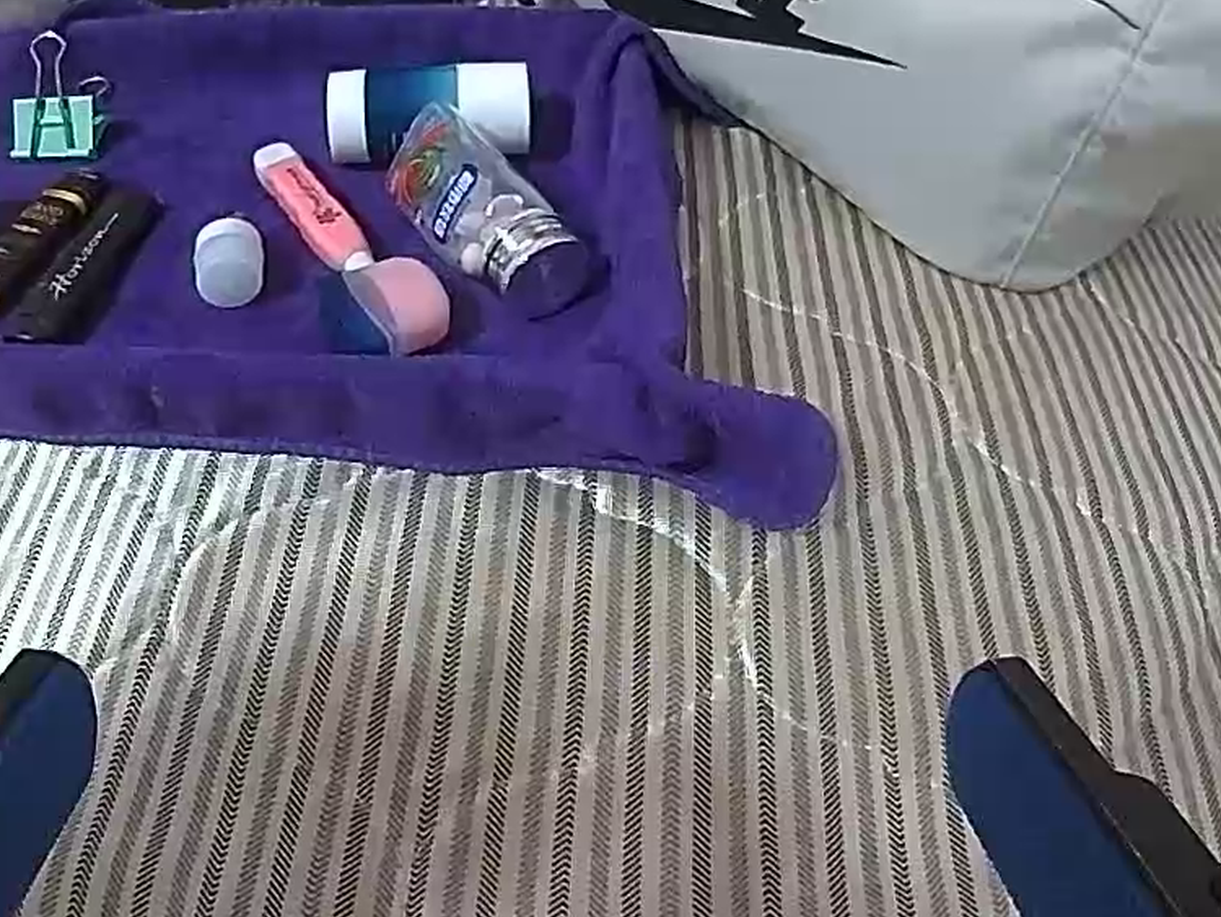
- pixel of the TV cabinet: Can't see any TV cabinet.
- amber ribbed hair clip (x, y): No amber ribbed hair clip in this image.
- the teal binder clip z distance from camera: 38.0 centimeters.
- candy bottle in frame: Yes.
- purple towel (x, y): <241, 406>
- blue-white bottle pixel: <435, 124>
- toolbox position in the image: Toolbox not visible.
